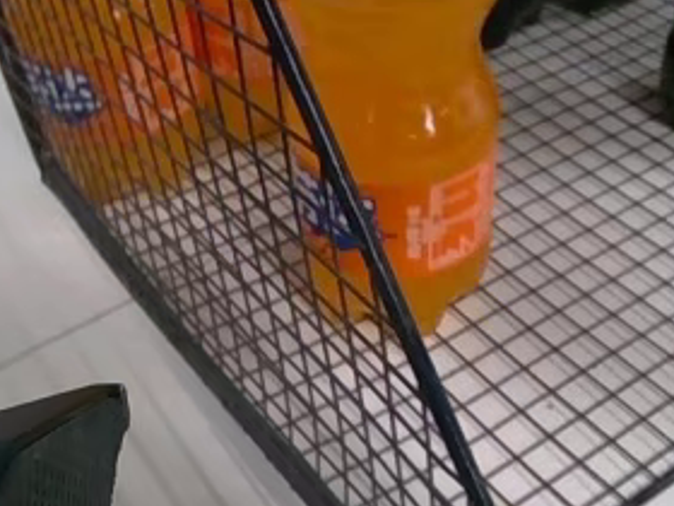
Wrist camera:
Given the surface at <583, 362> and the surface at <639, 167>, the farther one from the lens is the surface at <639, 167>.
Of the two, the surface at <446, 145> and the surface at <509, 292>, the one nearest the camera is the surface at <446, 145>.
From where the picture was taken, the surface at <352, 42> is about 23.5 centimeters away.
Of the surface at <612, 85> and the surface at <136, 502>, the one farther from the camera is the surface at <612, 85>.
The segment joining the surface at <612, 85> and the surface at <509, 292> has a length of 13.3 centimeters.
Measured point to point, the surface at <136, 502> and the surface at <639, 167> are 21.9 centimeters apart.
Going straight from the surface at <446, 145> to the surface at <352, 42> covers 3.8 centimeters.
